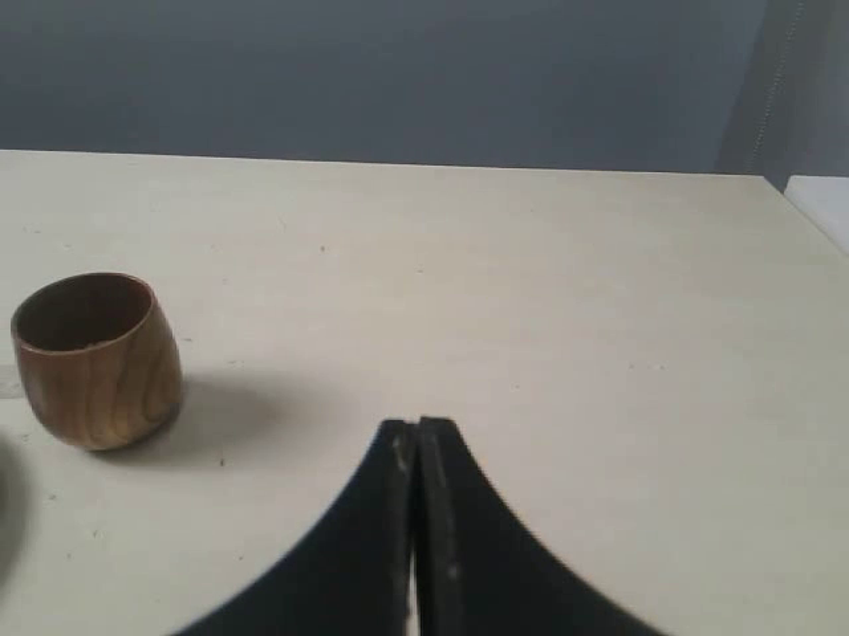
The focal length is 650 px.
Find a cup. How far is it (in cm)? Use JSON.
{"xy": [96, 347], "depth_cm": 30.6}
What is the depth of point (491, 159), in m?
0.953
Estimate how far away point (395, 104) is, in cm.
89.9
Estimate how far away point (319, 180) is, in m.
0.643
